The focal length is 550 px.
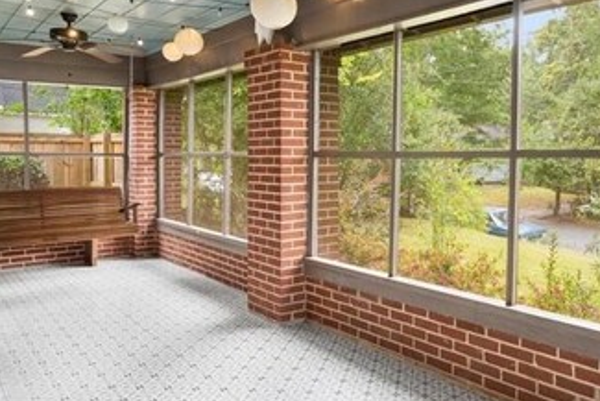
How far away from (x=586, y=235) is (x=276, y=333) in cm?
247

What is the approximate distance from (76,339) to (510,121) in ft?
11.8

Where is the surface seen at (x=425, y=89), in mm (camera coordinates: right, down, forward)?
(987, -866, 4172)

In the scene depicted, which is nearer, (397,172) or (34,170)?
(397,172)

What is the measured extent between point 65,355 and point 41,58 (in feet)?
14.8

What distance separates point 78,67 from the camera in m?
7.70

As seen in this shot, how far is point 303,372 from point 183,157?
437 centimetres

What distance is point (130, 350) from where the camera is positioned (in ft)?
14.2

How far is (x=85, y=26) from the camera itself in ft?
21.5

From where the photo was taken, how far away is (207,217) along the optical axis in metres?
7.05

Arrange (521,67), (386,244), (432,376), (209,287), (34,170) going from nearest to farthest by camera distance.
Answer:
(521,67) → (432,376) → (386,244) → (209,287) → (34,170)

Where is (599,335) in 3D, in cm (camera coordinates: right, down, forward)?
(148, 67, 256)

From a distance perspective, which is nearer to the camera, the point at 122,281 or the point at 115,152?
the point at 122,281

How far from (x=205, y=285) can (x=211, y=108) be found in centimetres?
213

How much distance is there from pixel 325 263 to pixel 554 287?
1830 mm

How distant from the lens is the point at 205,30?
6.26m

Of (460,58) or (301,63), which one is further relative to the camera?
(301,63)

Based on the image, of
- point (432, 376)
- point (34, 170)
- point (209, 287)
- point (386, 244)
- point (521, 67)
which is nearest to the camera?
point (521, 67)

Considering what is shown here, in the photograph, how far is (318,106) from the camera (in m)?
4.77

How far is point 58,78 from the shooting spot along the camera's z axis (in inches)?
300

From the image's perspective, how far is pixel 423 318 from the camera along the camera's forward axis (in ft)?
12.0

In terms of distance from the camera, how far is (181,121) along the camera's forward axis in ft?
25.4

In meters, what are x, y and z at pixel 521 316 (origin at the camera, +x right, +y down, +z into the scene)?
(1.24, 0.65, 2.96)
